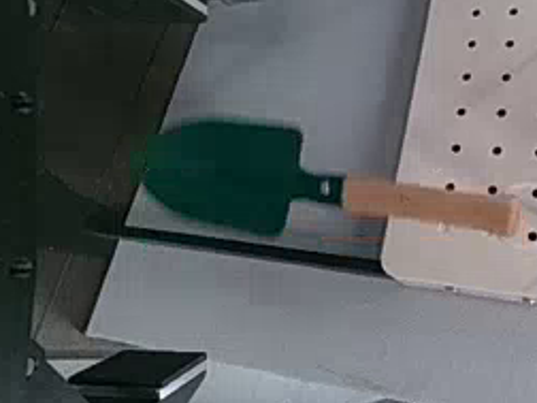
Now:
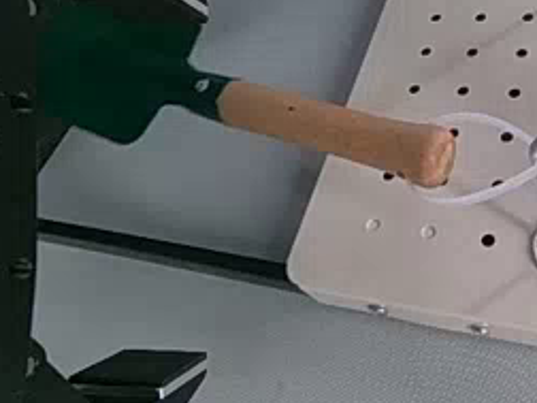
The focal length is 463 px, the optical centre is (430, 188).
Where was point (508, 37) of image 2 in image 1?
[534, 62]
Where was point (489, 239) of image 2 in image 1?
[533, 235]
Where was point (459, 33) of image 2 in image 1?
[493, 59]
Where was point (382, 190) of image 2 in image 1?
hidden
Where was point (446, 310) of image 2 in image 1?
[506, 289]
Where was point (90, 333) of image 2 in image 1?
[224, 316]
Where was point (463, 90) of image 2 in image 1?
[501, 112]
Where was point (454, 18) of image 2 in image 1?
[487, 44]
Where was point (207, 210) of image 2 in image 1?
[297, 213]
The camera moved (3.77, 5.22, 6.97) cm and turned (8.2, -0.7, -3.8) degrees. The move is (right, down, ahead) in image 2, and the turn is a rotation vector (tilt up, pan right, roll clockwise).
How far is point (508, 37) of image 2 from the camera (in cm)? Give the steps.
Same point in image 1: (534, 62)
Lens distortion: small
With the camera's turn undone = (534, 62) rotated by (-8.2, 0.7, 3.8) degrees = (543, 138)
Disparity in y = 138 - 37 = 101 px
Pixels from centre = 138 - 188 = -50 px
Depth = (focal length * move down - pixels from centre * move ahead) / disparity = (463 * 5.22 - (-50) * 6.97) / 101 = (2416.86 - (-348.5)) / 101 = 2765.36 / 101 = 27.4 cm
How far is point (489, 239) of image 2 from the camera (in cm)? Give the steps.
Same point in image 1: (533, 235)
Lens distortion: small
With the camera's turn undone = (533, 235) rotated by (-8.2, 0.7, 3.8) degrees = (536, 311)
Disparity in y = 311 - 239 = 72 px
Pixels from centre = 311 - 188 = 123 px
Depth = (focal length * move down - pixels from centre * move ahead) / disparity = (463 * 5.22 - 123 * 6.97) / 72 = (2416.86 - 857.31) / 72 = 1559.55 / 72 = 21.7 cm
